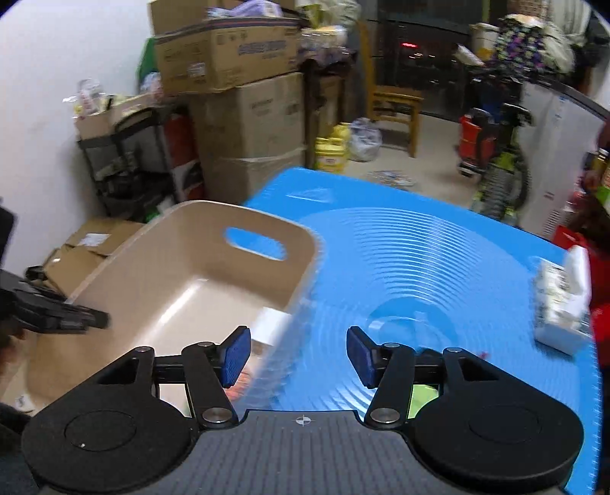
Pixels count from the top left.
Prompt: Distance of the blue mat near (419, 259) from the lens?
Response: It's 0.406 m away.

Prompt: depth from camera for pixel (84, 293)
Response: 0.225 m, roughly.

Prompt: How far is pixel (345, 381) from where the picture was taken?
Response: Approximately 0.283 m.

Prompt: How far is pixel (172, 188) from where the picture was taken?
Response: It's 0.981 m away.

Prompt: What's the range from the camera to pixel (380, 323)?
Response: Roughly 0.332 m from the viewpoint.

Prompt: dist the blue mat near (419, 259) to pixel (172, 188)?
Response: Around 0.935 m.

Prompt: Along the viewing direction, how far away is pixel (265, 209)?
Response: It's 0.507 m away.

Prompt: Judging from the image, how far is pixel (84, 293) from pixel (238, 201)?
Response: It comes to 0.855 m.

